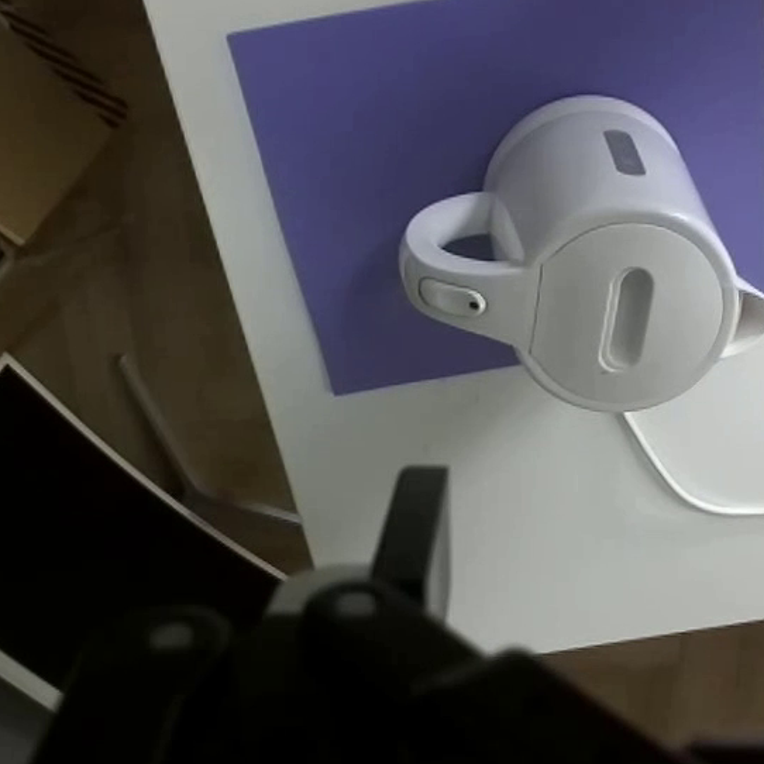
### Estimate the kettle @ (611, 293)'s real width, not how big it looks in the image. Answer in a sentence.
The kettle @ (611, 293) measures 13.7 cm across.

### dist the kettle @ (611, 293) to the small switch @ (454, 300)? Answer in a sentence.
Between the kettle @ (611, 293) and the small switch @ (454, 300), the distance is 8.1 cm.

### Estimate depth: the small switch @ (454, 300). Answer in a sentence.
The estimated depth of the small switch @ (454, 300) from the camera is 53.5 cm.

